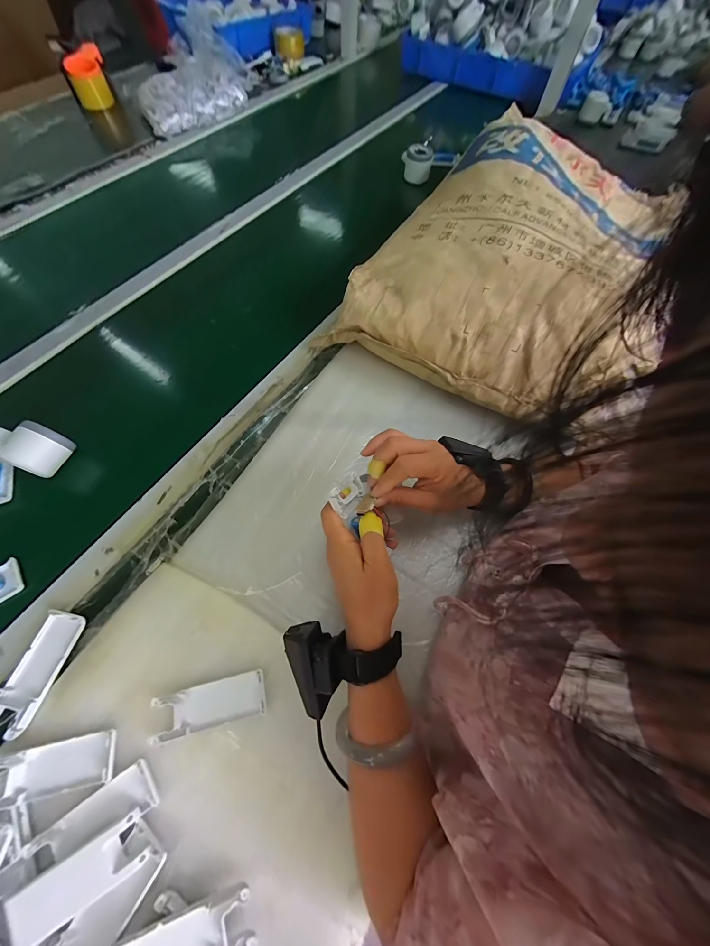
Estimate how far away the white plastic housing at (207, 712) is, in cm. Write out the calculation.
Endpoints: (149, 740), (266, 704)
Physical span ≈ 11.6 cm
Apparent span = sqrt((266 - 149)^2 + (740 - 704)^2) = 122 px
Focal length ≈ 310 px
Depth = focal length * physical span / apparent span = 310 * 11.6 / 122 = 29.5 cm
